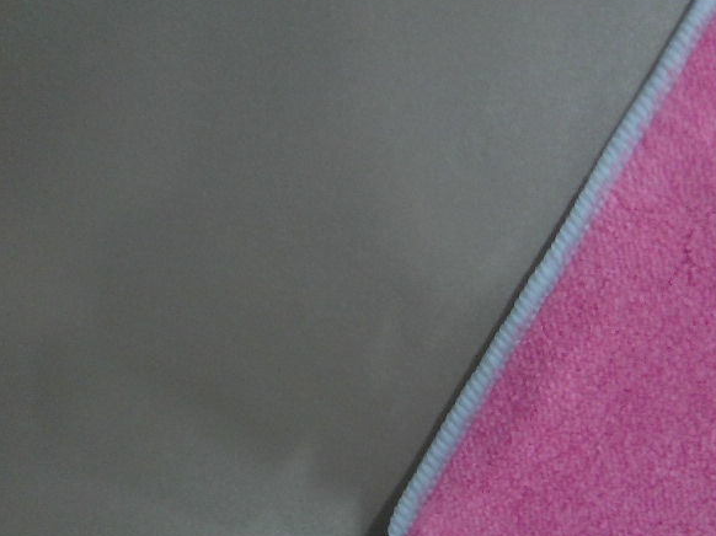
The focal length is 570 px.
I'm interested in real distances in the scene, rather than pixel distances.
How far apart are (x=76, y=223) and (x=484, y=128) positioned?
4.41 inches

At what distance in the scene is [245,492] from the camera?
0.158 meters

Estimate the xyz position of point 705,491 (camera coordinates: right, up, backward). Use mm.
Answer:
(102, -65, -167)

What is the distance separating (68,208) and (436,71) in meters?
0.104

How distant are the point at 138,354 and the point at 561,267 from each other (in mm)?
119

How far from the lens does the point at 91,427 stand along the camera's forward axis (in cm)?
15.4

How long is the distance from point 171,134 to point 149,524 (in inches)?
4.20

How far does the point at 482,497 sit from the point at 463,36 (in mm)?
129

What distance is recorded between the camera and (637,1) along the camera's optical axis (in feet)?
0.517

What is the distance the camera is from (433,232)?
6.20 inches

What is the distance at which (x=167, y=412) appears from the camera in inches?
6.11

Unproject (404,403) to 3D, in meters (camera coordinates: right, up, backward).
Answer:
(0.013, -0.038, -0.160)

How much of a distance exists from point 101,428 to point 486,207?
0.121m

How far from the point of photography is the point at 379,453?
6.32 inches

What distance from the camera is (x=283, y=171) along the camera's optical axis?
0.503 ft

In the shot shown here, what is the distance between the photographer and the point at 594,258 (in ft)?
0.527

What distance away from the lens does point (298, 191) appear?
6.06 inches

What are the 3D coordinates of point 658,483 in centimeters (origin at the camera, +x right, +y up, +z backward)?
(8.7, -6.3, -16.6)
